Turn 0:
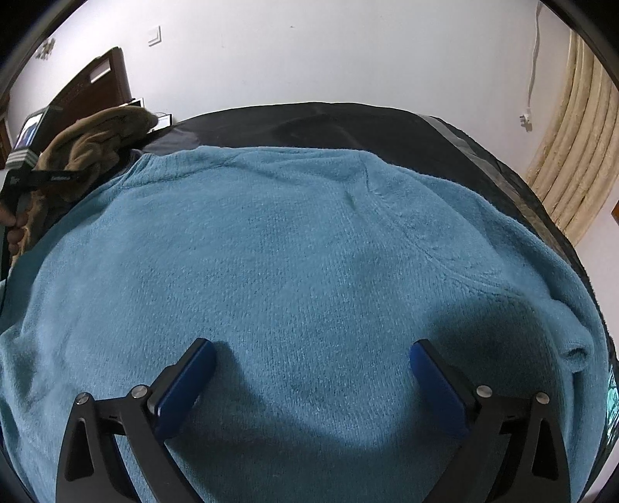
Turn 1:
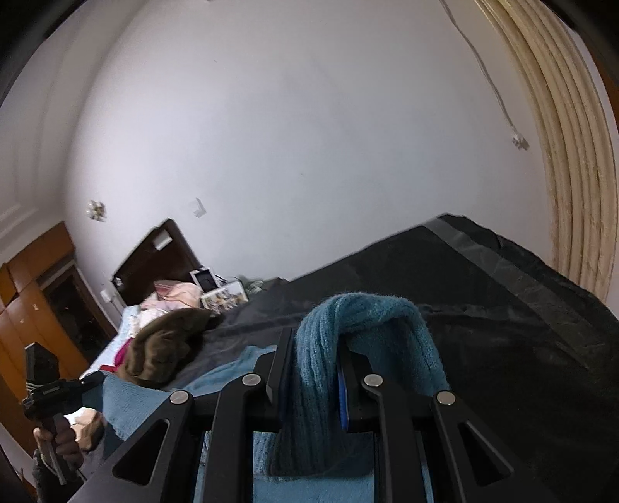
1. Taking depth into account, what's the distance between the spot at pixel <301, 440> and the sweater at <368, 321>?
Approximately 6.4 centimetres
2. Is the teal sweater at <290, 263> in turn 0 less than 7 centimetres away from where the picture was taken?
No
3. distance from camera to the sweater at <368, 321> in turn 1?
Approximately 11.4 centimetres
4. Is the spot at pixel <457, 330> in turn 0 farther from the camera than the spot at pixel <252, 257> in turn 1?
No
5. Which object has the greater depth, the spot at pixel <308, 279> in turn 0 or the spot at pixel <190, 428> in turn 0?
The spot at pixel <308, 279> in turn 0
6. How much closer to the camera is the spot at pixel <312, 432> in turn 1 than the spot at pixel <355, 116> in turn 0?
27.9 centimetres
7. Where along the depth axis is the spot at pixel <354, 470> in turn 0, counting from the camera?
Approximately 7.7 centimetres
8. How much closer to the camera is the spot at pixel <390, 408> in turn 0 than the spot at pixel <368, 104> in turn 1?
62.4 centimetres
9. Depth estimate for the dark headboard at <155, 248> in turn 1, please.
Approximately 142.3 centimetres
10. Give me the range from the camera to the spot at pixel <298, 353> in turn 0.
Approximately 10.6 centimetres
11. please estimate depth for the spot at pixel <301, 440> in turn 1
Approximately 7.5 centimetres
